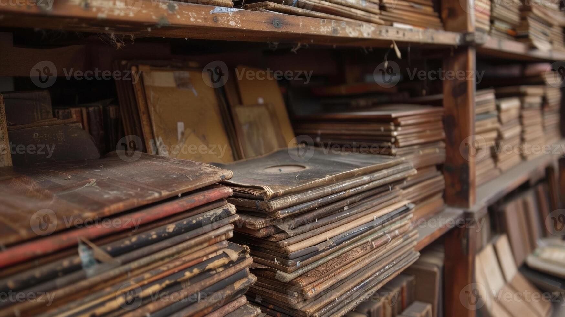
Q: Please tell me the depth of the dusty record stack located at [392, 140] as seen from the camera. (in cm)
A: 117 cm
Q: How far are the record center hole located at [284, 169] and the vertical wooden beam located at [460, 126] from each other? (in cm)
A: 59 cm
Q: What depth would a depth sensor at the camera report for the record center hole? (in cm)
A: 99 cm
